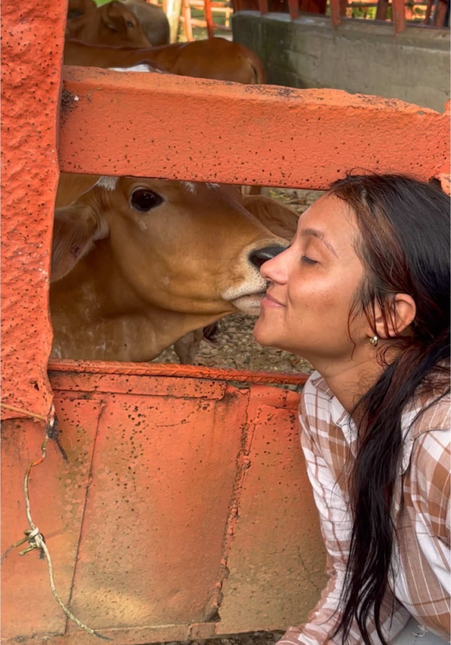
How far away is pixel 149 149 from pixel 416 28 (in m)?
4.82

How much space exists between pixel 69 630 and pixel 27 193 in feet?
4.26

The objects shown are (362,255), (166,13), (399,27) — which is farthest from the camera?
(166,13)

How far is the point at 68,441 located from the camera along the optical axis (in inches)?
75.5

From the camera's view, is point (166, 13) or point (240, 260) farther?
point (166, 13)

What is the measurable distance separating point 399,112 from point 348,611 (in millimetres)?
1180

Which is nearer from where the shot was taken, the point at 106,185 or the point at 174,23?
the point at 106,185

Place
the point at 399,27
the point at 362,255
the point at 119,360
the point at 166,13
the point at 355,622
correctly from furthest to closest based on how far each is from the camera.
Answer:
the point at 166,13, the point at 399,27, the point at 119,360, the point at 355,622, the point at 362,255

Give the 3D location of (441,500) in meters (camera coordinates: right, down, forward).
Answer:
(0.40, 0.33, 1.37)

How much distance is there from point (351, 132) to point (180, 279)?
855mm

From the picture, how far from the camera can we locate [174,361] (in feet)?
13.5

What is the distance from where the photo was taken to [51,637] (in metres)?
2.12

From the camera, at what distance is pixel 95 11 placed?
31.1 ft

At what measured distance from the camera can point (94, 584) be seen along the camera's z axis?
6.88ft

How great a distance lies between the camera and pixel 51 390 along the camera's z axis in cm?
177

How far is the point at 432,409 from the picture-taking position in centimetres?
143

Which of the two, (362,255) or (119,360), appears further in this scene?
(119,360)

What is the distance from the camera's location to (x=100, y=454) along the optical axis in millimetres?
1967

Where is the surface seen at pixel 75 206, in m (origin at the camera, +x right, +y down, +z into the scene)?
(-0.51, -0.40, 2.50)

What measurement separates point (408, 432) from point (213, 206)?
1123 millimetres

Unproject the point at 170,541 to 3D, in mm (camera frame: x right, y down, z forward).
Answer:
(-159, 631, 2096)

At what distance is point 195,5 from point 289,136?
15720mm

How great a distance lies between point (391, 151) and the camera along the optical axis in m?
1.77
